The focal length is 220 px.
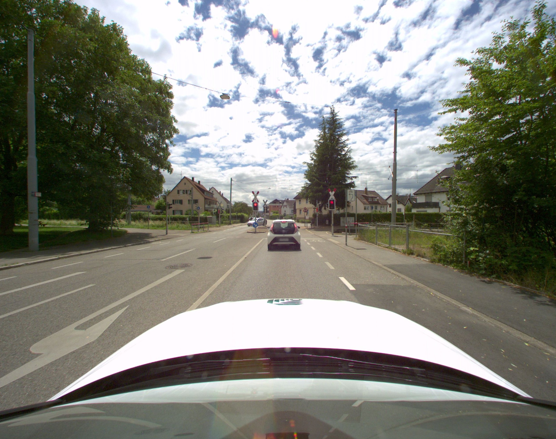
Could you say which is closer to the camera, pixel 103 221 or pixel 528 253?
pixel 528 253

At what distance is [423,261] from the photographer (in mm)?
7080

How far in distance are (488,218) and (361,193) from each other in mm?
64972

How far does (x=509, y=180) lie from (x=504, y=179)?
0.10m

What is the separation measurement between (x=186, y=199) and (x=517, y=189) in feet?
208

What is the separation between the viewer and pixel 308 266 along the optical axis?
261 inches

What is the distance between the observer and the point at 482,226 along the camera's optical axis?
5414 mm

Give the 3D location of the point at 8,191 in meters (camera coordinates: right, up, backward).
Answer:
(-14.69, 1.49, -12.00)

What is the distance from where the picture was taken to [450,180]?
6274 mm

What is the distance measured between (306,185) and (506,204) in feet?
93.6

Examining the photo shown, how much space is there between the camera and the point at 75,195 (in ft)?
40.5

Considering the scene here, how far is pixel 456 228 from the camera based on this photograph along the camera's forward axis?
5.92 m

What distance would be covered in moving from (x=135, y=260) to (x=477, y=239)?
11.2 meters

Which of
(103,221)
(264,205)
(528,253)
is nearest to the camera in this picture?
(528,253)

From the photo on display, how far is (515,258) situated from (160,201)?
67037 mm

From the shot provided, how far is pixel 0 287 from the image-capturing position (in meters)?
5.31

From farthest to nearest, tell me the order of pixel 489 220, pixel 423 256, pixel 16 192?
pixel 16 192
pixel 423 256
pixel 489 220

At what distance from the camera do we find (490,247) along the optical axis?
520 centimetres

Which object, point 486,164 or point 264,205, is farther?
point 264,205

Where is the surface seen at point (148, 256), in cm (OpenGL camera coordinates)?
(-558, -157, -935)

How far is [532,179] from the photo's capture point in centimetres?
526

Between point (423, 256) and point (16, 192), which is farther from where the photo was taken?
point (16, 192)

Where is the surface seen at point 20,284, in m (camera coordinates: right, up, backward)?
(-6.34, -1.58, -5.44)
